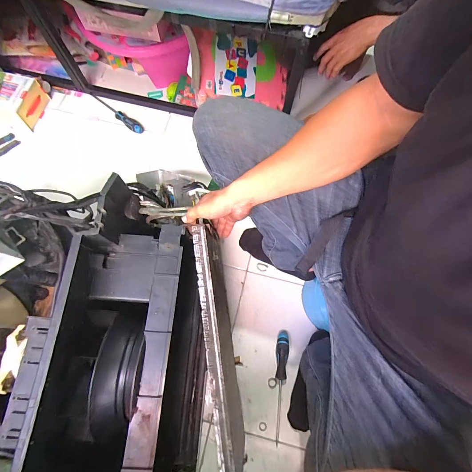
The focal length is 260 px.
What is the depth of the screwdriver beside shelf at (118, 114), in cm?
92.1
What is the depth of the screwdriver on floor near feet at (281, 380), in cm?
68.5
